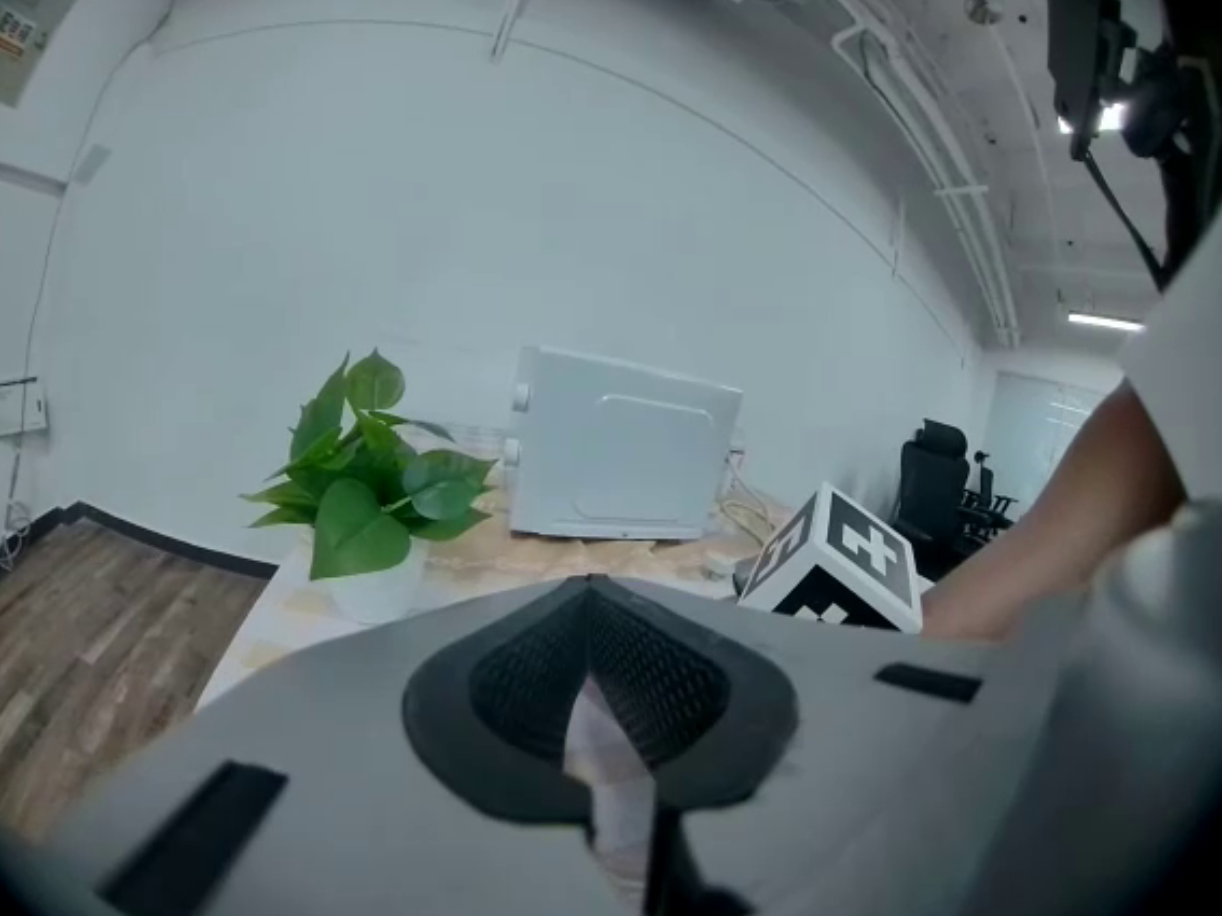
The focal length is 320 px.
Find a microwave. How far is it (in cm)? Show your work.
Position in the image: (623, 447)
Edge pixels: (609, 538), (632, 364)
Size in the image = √((632 − 609)² + (538 − 364)²) = 176 px
Actual size ≈ 23.9 cm
Distance from the camera = focal length × actual size / size in the image = 320 × 23.9 / 176 = 43.5 cm
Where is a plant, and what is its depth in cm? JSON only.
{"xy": [371, 481], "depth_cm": 21.1}
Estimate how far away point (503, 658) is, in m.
0.066
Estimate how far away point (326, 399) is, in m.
0.226
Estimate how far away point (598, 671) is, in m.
0.094
